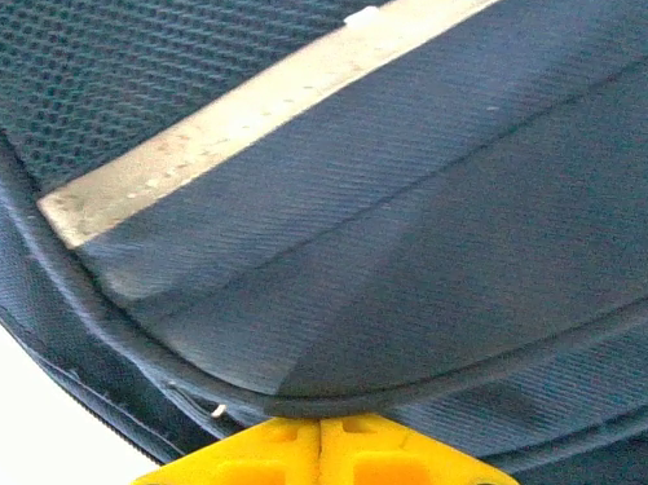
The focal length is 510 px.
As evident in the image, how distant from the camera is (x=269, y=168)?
0.071 meters

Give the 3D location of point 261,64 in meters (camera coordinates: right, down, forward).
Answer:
(-0.008, -0.024, 0.068)

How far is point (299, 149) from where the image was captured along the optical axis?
0.071 meters

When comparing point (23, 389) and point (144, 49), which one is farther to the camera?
point (23, 389)

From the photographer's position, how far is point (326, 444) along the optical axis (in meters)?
0.075

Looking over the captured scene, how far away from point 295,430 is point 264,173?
0.041m

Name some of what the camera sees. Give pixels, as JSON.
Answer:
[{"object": "backpack", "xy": [480, 188]}]

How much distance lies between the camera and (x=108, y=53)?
0.219 feet

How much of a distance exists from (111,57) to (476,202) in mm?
56

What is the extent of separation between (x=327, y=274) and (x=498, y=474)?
0.036 m

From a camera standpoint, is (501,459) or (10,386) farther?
(10,386)

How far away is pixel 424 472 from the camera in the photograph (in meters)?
0.069

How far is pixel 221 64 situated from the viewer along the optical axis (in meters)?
0.068

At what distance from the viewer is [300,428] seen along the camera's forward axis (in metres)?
0.081

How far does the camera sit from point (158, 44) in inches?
2.62

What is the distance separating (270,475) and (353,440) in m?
0.013

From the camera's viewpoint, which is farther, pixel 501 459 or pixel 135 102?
pixel 501 459

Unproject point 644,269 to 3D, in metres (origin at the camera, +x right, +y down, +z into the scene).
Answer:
(0.052, 0.004, 0.082)
